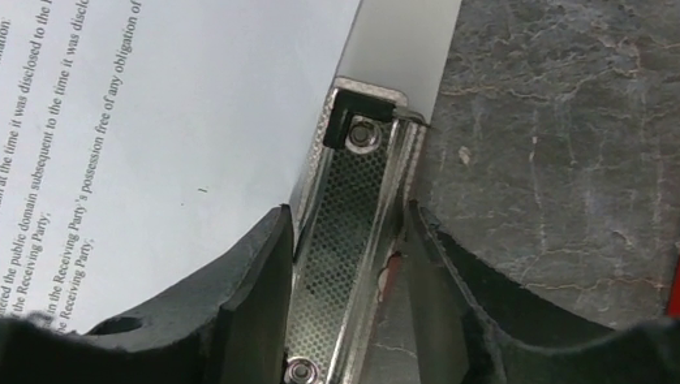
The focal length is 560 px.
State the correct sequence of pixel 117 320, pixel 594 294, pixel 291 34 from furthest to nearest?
pixel 594 294 > pixel 291 34 > pixel 117 320

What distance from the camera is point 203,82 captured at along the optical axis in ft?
0.499

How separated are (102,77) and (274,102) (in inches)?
1.83

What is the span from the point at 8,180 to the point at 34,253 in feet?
0.071

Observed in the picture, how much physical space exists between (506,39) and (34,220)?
14.0 centimetres

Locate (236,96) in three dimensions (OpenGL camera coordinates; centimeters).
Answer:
(-2.8, 2.6, -15.3)

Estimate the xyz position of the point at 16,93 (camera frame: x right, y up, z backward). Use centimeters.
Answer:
(-8.7, 2.7, -15.1)

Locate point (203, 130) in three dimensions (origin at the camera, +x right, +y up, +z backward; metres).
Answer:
(-0.037, 0.017, -0.155)

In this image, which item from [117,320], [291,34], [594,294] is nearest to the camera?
[117,320]

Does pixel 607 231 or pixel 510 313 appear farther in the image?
pixel 607 231

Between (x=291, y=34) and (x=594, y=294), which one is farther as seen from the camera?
(x=594, y=294)

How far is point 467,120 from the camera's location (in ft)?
0.514

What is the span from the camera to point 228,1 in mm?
147

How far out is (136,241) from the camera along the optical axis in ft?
0.530

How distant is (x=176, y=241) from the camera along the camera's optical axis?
162 mm

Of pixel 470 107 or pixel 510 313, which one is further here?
pixel 470 107

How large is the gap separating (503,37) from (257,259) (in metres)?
0.094

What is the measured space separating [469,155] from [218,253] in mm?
77

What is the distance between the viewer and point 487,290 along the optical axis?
8.9 cm

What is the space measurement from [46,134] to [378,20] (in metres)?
0.096

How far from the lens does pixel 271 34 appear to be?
0.491 ft

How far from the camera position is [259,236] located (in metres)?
0.119

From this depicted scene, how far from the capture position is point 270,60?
0.151m
